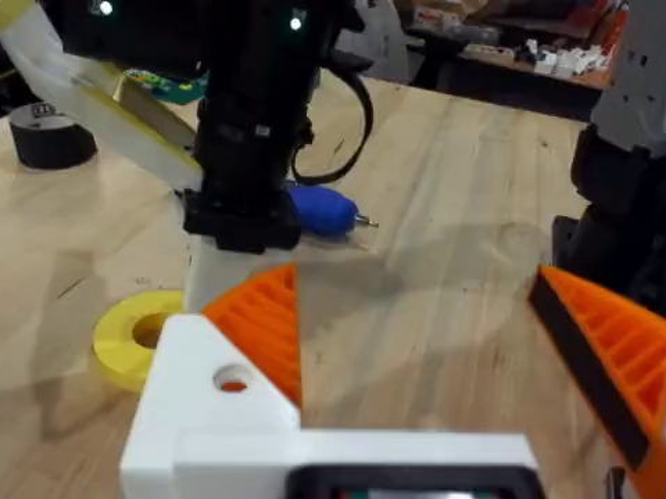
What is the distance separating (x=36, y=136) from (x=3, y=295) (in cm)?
22.4

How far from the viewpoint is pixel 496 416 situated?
14.03 inches

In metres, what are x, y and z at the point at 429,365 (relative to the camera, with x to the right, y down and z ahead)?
(0.072, 0.087, 0.386)

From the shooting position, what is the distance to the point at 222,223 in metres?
0.259

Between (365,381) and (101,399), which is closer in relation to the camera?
(101,399)

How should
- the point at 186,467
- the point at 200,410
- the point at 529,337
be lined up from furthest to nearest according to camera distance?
the point at 529,337 > the point at 200,410 > the point at 186,467

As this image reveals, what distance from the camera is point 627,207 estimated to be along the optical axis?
0.404m

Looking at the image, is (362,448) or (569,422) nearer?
(362,448)

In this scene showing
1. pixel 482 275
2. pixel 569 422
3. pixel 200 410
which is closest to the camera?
pixel 200 410

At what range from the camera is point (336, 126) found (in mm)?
749

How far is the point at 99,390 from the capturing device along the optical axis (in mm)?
325

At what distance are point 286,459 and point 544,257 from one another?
48.8 centimetres

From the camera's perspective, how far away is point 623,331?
7.26 inches

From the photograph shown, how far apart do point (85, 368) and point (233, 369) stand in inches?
9.91

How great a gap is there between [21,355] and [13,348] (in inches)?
0.43

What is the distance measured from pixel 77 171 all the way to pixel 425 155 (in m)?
0.442

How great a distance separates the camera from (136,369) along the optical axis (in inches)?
12.79

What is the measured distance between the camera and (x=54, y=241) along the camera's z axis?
0.445 metres

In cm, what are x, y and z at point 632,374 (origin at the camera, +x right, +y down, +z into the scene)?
(10.5, 4.4, 18.6)

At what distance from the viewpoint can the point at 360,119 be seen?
2.582 ft

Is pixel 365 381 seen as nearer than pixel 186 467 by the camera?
No

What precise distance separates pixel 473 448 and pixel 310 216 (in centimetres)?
39.2

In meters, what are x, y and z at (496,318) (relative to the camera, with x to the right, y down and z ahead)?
(0.139, 0.059, 0.443)
